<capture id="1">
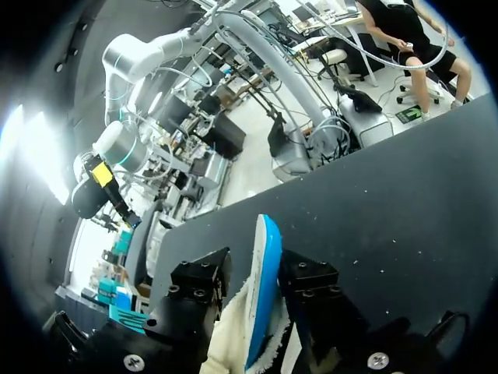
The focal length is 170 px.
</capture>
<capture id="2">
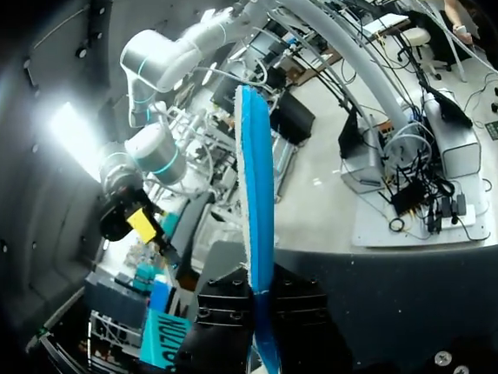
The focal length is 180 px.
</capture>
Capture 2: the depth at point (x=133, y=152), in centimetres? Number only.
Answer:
35.8
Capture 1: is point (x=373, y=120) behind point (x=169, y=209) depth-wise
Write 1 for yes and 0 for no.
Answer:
0
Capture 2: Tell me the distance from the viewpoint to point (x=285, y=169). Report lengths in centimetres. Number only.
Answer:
199.1
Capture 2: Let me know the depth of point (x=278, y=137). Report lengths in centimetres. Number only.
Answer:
207.5
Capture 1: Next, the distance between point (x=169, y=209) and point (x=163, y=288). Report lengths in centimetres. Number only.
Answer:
309.3
